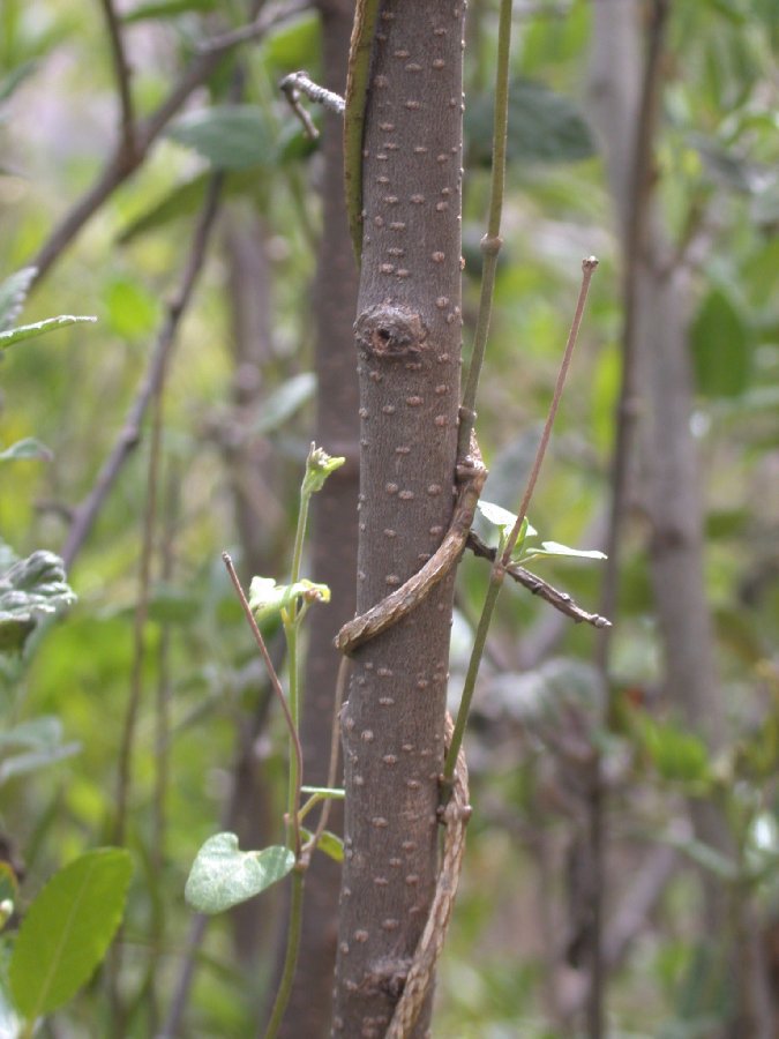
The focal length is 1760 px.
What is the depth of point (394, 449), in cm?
42.0
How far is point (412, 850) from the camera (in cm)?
43.4
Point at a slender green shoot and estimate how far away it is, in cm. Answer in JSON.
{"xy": [517, 529], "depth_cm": 42.0}
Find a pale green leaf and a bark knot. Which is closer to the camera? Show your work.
Pale green leaf: at (69, 931), depth ≈ 47.1 cm
Bark knot: at (390, 331), depth ≈ 41.3 cm
Depths: 41.3 < 47.1
Closer: bark knot
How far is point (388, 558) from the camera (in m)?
0.423
